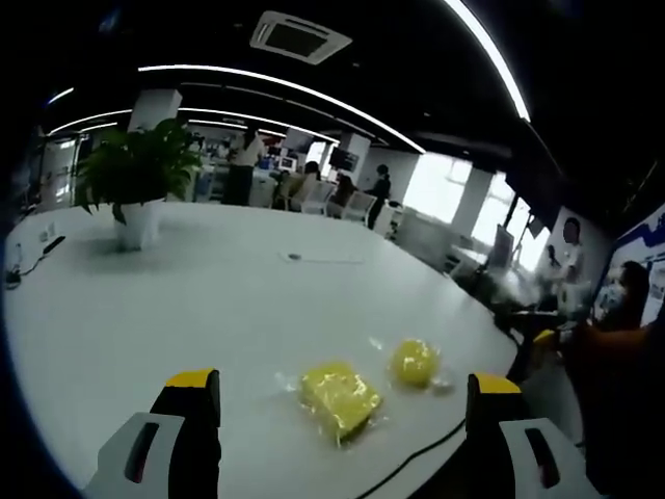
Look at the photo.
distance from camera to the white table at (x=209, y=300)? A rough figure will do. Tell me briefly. Around 13 inches.
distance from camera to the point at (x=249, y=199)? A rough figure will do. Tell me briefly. Around 106 inches.
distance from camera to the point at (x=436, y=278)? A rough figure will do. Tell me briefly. Around 35 inches.
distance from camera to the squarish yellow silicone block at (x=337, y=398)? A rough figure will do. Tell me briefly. Around 9 inches.
